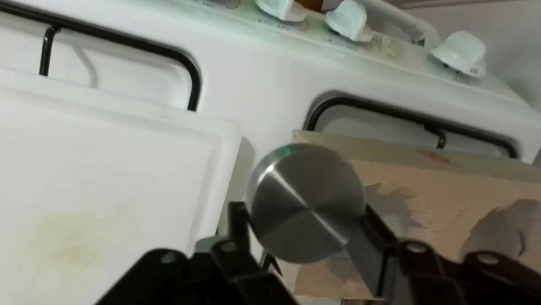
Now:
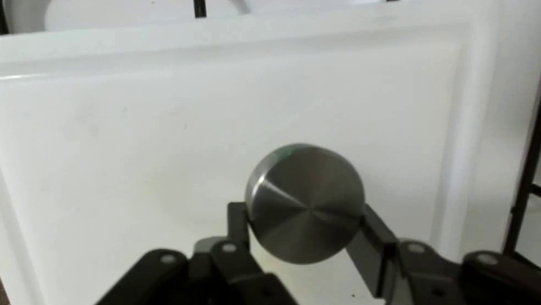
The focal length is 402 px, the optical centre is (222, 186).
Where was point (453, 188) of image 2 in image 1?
hidden
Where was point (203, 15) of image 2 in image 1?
[45, 74]
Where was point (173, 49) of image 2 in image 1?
[16, 89]
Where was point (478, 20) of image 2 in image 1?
[224, 136]
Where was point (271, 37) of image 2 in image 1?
[88, 103]
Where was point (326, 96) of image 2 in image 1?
[120, 153]
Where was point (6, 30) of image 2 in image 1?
out of view
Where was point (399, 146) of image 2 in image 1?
[165, 201]
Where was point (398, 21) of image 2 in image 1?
[174, 120]
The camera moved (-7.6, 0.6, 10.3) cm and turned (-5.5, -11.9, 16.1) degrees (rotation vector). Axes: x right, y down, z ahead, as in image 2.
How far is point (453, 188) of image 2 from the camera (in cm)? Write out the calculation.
Same point in image 1: hidden, so can't triangulate
Estimated depth ~ 23.7 cm
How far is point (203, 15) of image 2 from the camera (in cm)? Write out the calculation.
Same point in image 1: (45, 74)
Lens distortion: small
Corrected for the turn = (45, 74) rotated by (5.5, 11.9, -16.1) degrees = (106, 82)
Disparity in x = 106 - 203 = -97 px
Pixels from centre = 106 - 222 = -116 px
Depth = (focal length * move right - pixels from centre * move ahead) / disparity = (402 * (-7.6) - (-116) * 10.3) / (-97) = (-3055.2 - (-1194.8)) / (-97) = -1860.4 / (-97) = 19.2 cm
